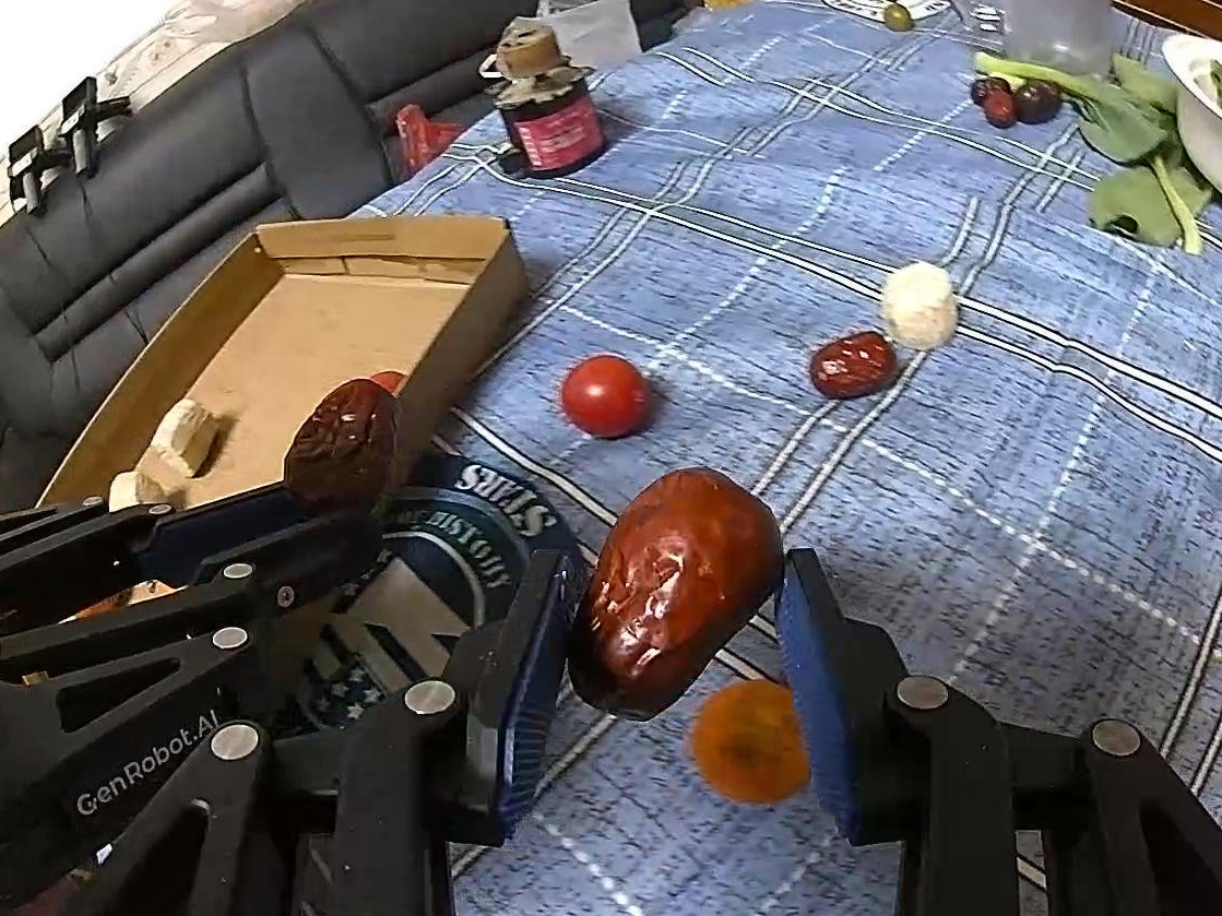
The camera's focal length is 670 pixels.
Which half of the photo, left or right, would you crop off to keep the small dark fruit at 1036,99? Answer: Left.
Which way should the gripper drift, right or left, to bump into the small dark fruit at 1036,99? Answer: Right.
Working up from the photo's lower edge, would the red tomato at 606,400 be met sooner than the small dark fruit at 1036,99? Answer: Yes.
